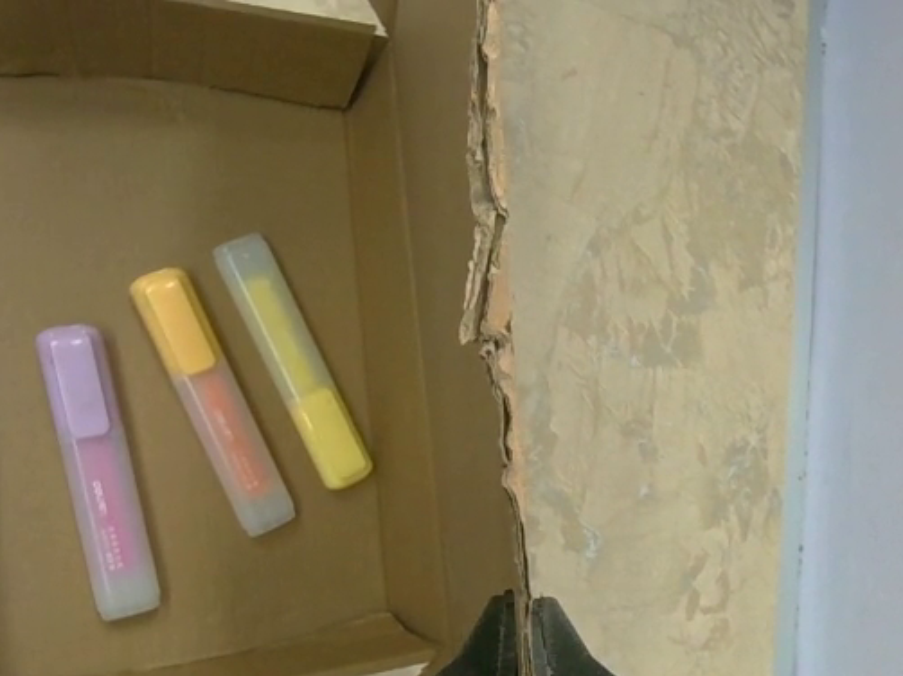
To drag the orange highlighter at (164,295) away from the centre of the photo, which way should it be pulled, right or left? Left
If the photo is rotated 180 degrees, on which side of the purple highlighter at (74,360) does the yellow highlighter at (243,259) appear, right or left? Left
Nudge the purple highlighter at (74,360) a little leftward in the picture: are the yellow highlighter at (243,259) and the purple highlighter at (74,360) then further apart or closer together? Further apart
